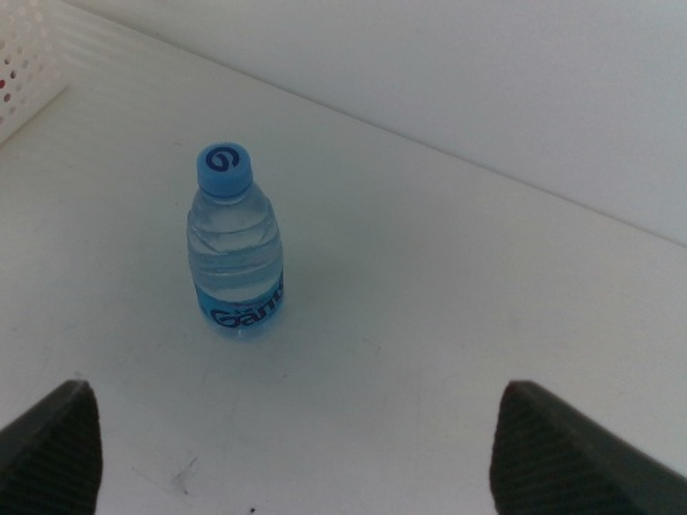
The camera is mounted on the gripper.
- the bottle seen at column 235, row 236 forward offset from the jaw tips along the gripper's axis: 28.3 centimeters
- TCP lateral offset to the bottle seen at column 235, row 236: 2.3 centimeters left
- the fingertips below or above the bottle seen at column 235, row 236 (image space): below
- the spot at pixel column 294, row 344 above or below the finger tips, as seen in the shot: above
